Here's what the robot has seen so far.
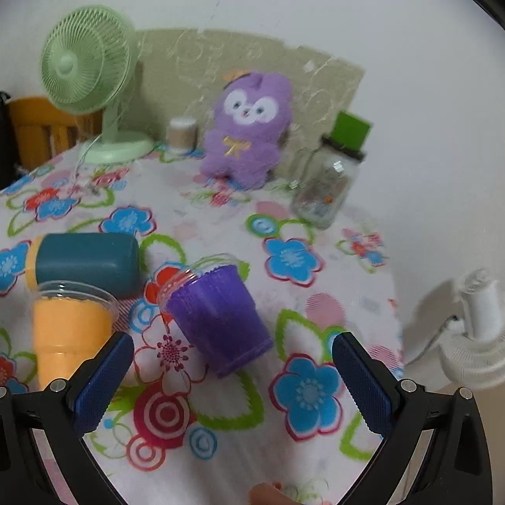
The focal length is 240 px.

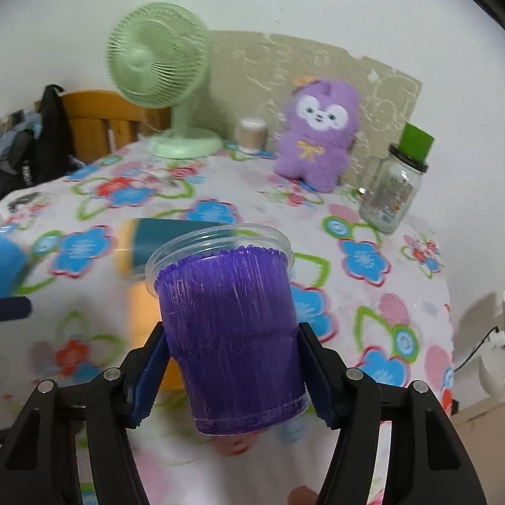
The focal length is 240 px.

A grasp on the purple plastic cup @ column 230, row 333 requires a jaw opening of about 2.2 inches.
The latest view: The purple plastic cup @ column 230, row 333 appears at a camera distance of 3.3 inches.
